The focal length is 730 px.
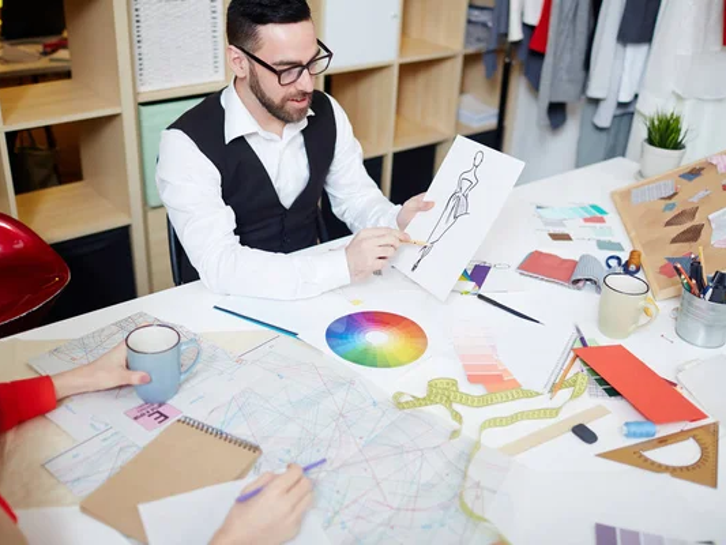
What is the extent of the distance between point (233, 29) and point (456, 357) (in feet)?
3.12

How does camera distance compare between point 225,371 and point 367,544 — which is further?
point 225,371

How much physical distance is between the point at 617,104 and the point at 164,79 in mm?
1816

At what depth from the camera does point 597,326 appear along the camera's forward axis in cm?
146

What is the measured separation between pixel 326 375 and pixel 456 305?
1.24ft

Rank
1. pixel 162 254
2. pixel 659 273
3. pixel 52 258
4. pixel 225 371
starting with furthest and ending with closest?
pixel 162 254, pixel 52 258, pixel 659 273, pixel 225 371

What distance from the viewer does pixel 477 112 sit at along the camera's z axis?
139 inches

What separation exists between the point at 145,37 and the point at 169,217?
95 centimetres

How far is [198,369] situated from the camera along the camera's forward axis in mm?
1254

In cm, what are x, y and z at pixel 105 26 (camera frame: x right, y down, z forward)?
(-82, -79, 231)

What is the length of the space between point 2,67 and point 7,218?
1585 mm

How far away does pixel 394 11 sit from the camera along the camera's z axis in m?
2.90

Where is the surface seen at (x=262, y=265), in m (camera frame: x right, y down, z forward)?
(-0.21, -0.02, 1.51)

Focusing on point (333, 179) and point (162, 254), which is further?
point (162, 254)

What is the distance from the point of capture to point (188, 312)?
144 centimetres

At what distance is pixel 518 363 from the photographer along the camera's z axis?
1.32m

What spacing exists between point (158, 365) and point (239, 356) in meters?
0.19

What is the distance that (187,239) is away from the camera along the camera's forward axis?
5.25 ft

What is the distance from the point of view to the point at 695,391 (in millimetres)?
1264

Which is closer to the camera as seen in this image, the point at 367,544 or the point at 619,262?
the point at 367,544

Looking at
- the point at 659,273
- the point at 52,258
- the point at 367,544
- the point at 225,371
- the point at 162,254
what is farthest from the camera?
the point at 162,254

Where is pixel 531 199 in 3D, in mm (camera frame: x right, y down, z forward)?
(477, -206, 2060)

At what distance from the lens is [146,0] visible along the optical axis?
2.30 m
